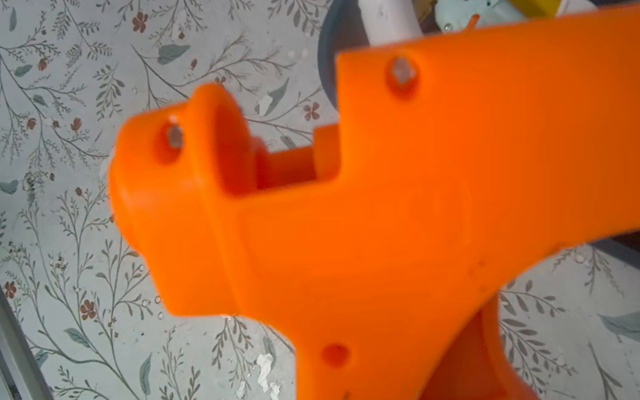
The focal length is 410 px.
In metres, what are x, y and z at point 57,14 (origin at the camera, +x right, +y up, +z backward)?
(-0.262, 0.173, -0.431)

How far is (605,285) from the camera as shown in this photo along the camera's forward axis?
0.226m

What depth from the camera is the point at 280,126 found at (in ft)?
1.054

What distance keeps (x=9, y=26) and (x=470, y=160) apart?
554 mm

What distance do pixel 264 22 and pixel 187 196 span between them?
31.8 cm

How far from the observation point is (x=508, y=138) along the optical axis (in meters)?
0.050

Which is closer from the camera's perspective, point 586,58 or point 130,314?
point 586,58

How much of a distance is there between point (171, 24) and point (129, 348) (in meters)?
0.260

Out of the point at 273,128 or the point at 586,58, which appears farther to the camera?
the point at 273,128

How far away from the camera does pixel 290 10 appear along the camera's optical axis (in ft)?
1.105

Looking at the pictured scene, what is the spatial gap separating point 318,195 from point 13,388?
0.438 metres

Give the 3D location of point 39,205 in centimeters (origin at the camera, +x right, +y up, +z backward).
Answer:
(-25.7, -0.5, -39.4)

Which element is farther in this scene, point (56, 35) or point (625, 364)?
point (56, 35)

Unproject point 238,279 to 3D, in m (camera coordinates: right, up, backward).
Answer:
(-0.011, -0.010, -0.058)

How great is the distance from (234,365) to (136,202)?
26.9 cm

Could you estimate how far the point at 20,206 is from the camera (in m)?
0.403

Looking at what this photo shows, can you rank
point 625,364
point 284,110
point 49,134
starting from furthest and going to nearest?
point 49,134, point 284,110, point 625,364

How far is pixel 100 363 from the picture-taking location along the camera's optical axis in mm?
341

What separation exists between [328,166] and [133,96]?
372 millimetres

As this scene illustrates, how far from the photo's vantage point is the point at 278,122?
32.3 centimetres

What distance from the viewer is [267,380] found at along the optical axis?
289 millimetres

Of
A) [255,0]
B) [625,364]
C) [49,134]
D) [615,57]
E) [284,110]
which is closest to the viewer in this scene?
[615,57]

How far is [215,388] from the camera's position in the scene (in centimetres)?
30.2
